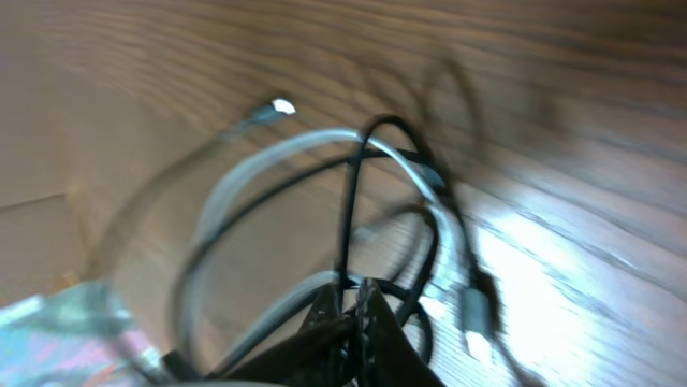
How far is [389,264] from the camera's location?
0.193 metres

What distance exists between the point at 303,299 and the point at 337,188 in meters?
0.102

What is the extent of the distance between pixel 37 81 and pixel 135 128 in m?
0.370

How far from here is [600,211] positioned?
122 millimetres

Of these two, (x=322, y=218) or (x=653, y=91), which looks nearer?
(x=653, y=91)

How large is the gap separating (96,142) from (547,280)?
56.4cm

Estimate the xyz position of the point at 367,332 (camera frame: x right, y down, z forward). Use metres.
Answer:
(0.006, 0.029, 0.071)

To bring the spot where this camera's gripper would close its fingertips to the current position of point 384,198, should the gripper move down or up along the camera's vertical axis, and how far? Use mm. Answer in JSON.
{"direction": "up", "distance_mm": 32}

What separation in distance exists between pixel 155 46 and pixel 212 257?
0.650 feet

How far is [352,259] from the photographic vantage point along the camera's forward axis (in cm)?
21.2

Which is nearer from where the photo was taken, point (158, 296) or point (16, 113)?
point (158, 296)

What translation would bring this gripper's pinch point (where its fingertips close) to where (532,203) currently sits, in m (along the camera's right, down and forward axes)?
(0.076, -0.030, 0.041)

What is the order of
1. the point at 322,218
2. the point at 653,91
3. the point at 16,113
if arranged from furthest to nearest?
the point at 16,113 > the point at 322,218 > the point at 653,91

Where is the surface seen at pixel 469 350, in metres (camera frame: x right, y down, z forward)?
(0.065, 0.080, 0.175)

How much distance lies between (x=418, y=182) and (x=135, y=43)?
30.7 centimetres

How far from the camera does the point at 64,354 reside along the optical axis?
78.9cm

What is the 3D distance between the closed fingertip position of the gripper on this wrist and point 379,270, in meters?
0.107

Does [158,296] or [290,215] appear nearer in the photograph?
[290,215]

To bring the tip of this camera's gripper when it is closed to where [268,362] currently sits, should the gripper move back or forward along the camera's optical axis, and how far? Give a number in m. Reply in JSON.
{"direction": "back", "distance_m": 0.037}

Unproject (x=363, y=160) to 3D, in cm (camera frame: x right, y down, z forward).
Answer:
(1.2, -1.7, 18.6)

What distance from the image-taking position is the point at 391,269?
0.194 meters

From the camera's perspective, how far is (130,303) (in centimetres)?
62.5

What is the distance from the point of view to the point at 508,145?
0.445 ft

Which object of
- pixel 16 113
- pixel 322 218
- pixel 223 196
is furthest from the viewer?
pixel 16 113

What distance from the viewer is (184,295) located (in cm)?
42.5

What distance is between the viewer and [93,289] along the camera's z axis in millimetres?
785

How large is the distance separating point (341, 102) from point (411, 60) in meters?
0.045
